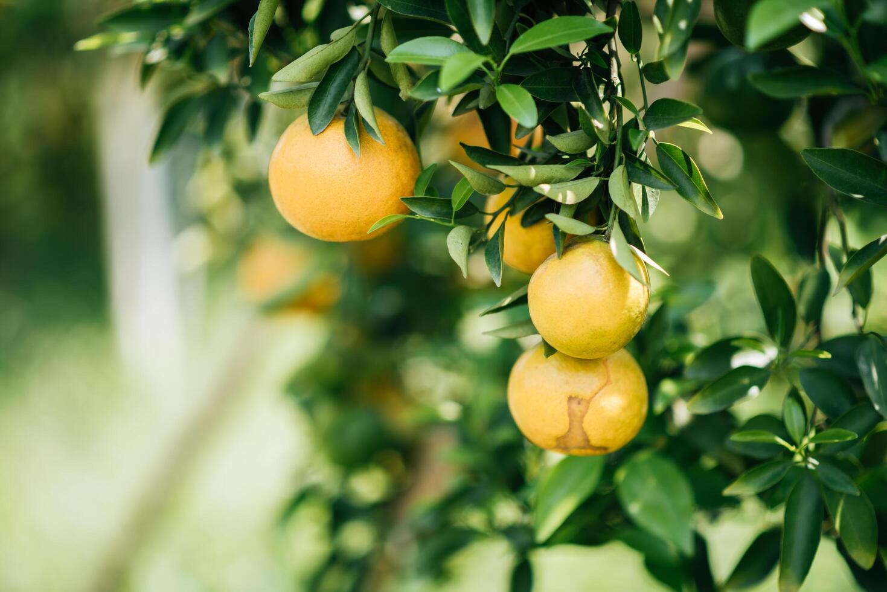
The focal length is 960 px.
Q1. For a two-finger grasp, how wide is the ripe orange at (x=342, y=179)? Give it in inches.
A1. 3

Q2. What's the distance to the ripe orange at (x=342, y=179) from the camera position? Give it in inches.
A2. 18

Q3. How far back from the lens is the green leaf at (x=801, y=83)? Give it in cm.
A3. 42

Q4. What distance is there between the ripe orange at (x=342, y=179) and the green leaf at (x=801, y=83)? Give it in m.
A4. 0.21

